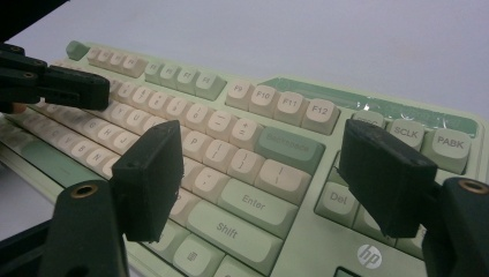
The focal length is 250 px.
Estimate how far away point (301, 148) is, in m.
0.14
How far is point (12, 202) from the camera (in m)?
0.20
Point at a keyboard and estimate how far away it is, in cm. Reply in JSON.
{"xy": [269, 218], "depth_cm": 12.3}
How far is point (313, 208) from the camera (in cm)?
12.5
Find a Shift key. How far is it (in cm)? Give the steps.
Position in the image: (226, 231)
Edges: (191, 214), (275, 258)
Span in the image = √((275 − 191)² + (258 − 214)²) = 95 px
Actual span ≈ 4.8 cm
Depth = focal length × actual span / span in the image = 250 × 4.8 / 95 = 12.6 cm
